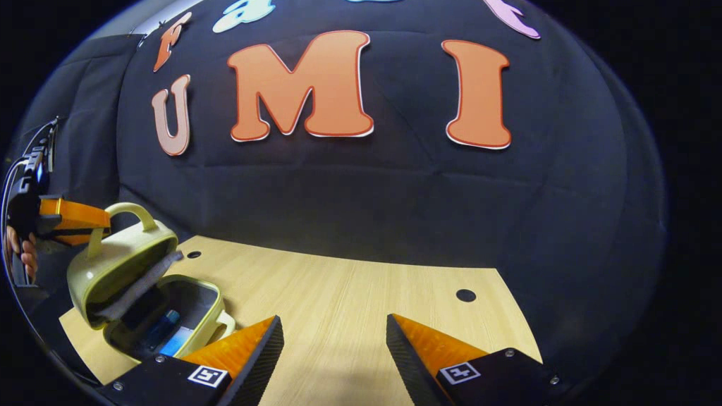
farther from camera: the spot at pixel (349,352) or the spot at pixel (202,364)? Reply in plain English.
Farther: the spot at pixel (349,352)
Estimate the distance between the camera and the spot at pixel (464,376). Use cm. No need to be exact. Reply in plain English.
It's roughly 6 cm from the lens.
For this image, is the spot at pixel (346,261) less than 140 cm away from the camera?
yes
